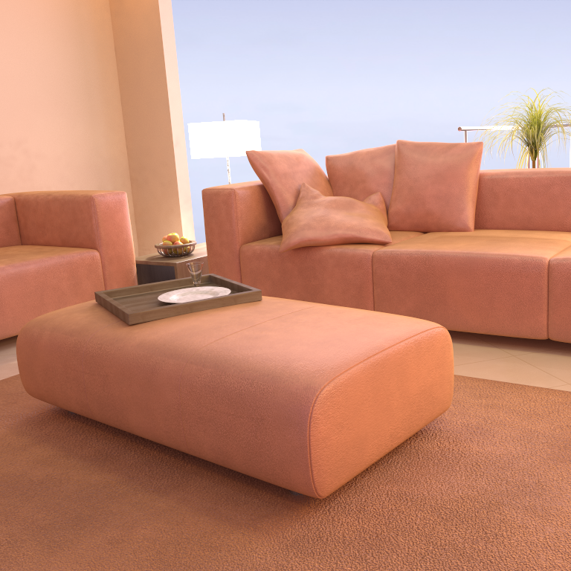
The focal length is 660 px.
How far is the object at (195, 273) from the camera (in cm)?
238.7
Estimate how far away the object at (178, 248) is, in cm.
377.9
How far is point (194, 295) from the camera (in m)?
2.197
